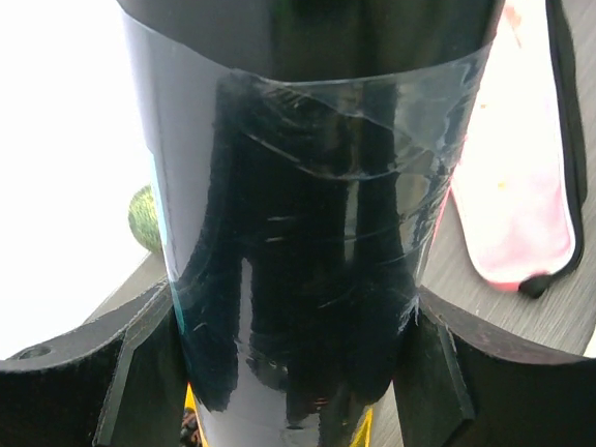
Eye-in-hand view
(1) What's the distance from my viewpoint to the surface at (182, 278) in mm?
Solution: It's about 91 mm away.
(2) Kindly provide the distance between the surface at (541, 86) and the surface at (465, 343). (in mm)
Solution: Close to 609 mm.
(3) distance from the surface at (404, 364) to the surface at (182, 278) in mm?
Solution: My estimate is 65 mm.
